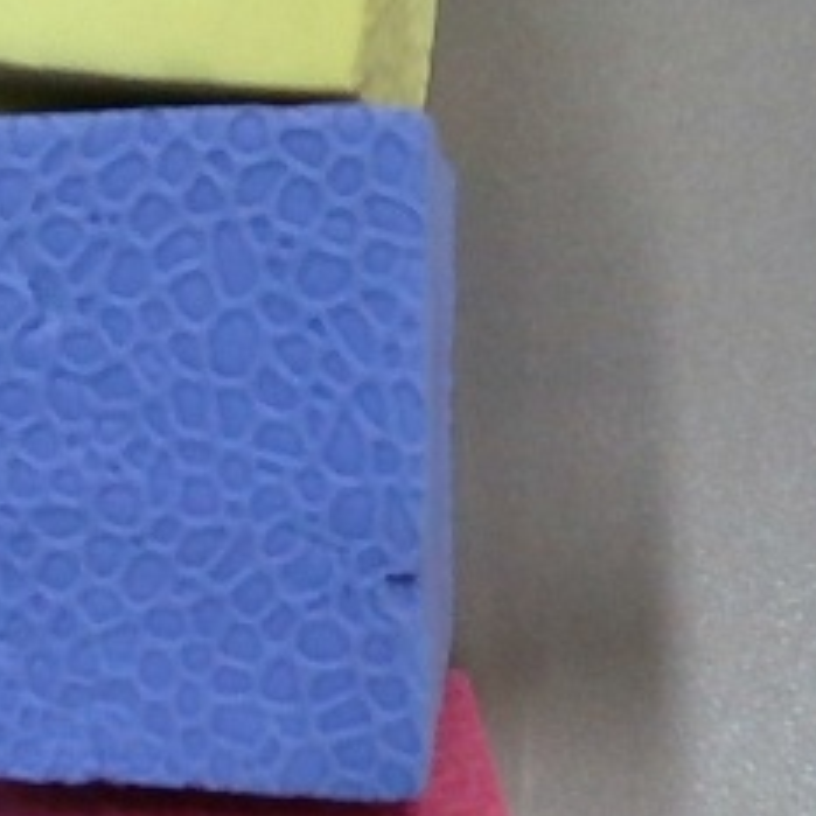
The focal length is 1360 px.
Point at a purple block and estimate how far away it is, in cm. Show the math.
Pixel: (110, 365)
Endpoints: (112, 113), (112, 779)
Size in pixels = 779 - 113 = 666 px
Actual size ~ 5.4 cm
Distance = focal length * actual size / size in pixels = 1360 * 5.4 / 666 = 11.0 cm
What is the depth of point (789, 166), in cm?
16.3
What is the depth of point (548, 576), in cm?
16.9
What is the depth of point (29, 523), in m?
0.112
